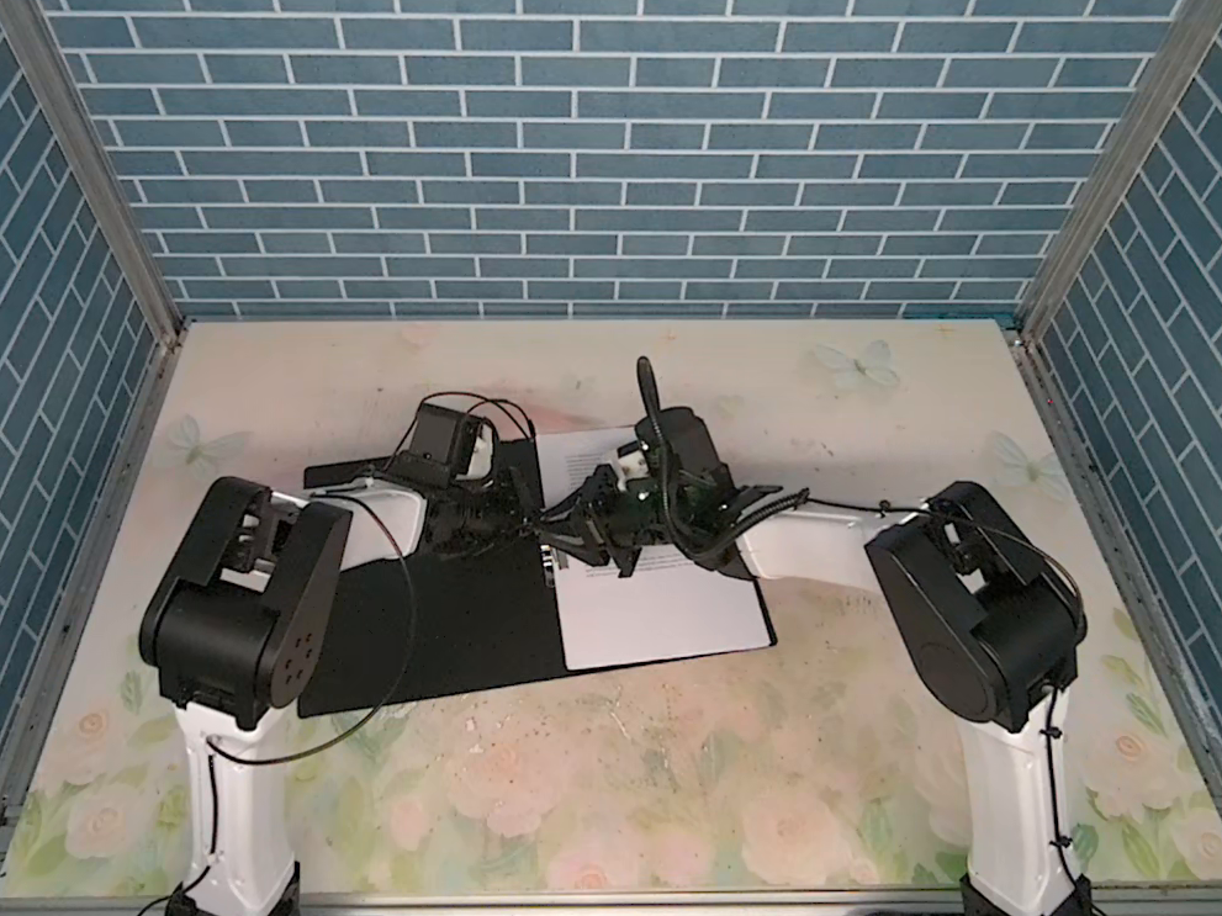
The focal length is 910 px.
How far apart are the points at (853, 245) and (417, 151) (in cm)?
57.3
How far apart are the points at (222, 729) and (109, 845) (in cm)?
37.9
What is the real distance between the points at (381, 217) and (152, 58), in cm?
30.6
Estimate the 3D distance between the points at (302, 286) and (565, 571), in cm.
55.8
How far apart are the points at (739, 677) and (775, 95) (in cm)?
63.3
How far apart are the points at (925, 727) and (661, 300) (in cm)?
63.5
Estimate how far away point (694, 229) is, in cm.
116.7
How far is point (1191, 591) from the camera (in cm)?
97.4
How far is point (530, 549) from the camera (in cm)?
97.6
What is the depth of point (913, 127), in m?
1.056
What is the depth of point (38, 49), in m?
0.948
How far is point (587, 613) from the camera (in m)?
0.961
